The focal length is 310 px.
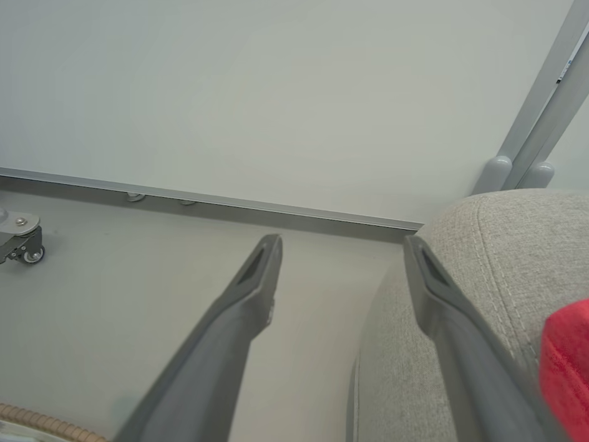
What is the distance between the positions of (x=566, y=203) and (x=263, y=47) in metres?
0.37

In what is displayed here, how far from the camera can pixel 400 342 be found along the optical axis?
0.637 ft

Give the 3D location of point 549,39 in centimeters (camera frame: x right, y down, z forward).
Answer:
(30.6, -22.0, 32.4)

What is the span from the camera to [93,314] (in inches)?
19.30

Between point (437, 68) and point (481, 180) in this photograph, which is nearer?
point (437, 68)

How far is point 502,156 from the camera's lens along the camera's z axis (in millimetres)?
427

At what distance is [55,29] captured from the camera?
0.43m

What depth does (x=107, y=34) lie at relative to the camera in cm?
42.1

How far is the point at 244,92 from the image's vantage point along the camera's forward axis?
0.44 meters

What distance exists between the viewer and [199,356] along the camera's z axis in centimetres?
6.8

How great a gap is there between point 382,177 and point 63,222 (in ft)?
2.00

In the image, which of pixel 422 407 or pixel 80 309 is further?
pixel 80 309

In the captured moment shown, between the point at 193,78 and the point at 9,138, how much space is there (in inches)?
15.05

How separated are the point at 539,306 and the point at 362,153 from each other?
36.9 cm

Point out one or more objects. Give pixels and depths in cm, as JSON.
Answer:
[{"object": "sofa cushion", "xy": [556, 244], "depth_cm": 15.3}]

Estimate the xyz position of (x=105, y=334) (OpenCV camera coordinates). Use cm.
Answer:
(-27.0, 16.3, 46.8)

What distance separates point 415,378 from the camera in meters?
0.17

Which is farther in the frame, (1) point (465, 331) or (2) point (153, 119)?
(2) point (153, 119)
